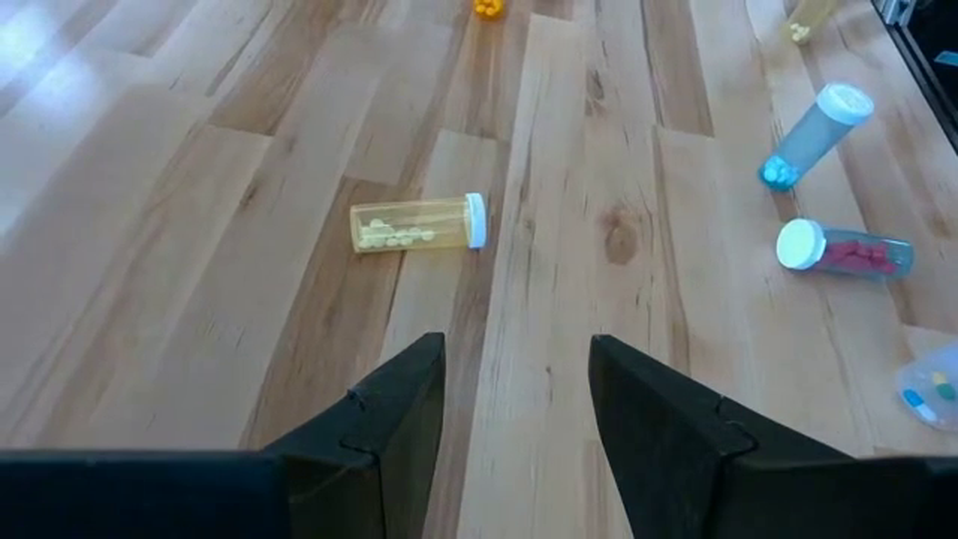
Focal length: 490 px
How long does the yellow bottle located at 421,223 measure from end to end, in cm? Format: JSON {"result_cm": 6.6}
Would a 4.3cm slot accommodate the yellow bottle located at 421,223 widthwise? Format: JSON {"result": true}
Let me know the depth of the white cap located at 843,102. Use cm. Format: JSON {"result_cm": 25.5}
